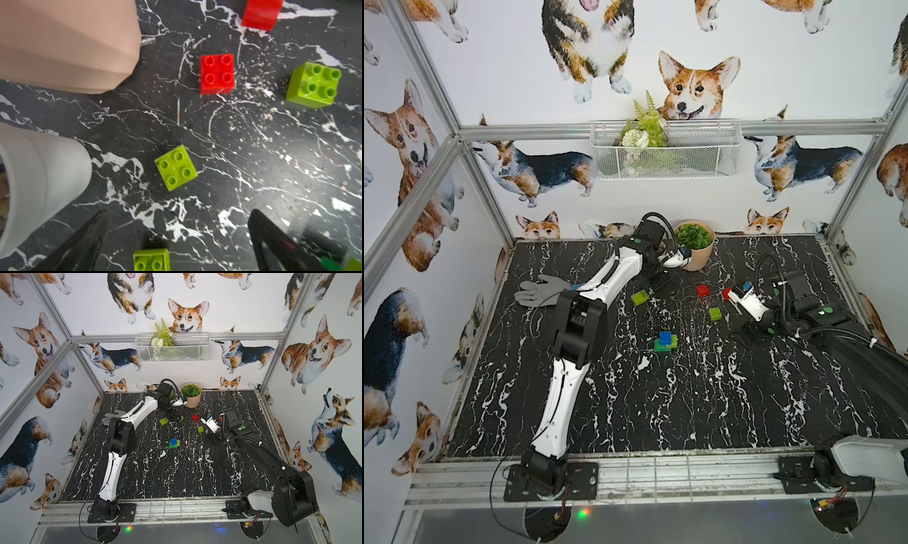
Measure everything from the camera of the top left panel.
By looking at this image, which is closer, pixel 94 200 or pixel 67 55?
pixel 67 55

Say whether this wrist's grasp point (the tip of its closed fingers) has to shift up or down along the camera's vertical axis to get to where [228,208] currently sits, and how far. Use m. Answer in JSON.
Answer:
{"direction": "down", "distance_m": 0.024}

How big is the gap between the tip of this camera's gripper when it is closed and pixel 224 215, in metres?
0.09

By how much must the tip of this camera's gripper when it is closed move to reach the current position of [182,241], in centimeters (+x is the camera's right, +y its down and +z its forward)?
(0.2, 5.9, 6.9)

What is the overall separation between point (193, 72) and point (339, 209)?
200 mm

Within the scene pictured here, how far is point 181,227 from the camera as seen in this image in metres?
0.17

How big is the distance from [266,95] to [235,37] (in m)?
0.07

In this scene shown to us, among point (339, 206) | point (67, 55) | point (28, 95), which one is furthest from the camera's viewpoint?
point (28, 95)

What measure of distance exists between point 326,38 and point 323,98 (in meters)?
0.07

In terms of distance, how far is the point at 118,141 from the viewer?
17.1 centimetres

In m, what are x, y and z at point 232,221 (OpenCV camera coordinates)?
(0.055, 0.086, 0.163)

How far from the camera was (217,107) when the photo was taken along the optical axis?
6.50 inches

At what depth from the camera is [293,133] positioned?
160mm

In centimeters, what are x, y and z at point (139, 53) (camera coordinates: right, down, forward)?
(-4.8, -8.8, 17.1)

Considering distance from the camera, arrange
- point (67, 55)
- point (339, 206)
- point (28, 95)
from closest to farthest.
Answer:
1. point (67, 55)
2. point (339, 206)
3. point (28, 95)

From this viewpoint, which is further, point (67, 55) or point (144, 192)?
point (144, 192)

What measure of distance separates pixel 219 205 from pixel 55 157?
0.16 metres

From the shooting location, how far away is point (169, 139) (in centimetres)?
16.8

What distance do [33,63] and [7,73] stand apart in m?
0.02

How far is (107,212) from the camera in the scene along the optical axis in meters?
0.17

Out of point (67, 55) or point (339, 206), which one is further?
point (339, 206)

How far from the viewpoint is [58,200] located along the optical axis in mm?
122

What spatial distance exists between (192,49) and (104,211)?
0.16 metres

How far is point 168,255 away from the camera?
0.16 meters

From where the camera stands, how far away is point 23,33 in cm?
6.5

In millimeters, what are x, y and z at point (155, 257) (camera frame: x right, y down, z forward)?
(-25, 111, 150)

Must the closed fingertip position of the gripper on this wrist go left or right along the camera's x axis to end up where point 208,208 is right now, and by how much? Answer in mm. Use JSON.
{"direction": "right", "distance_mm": 30}
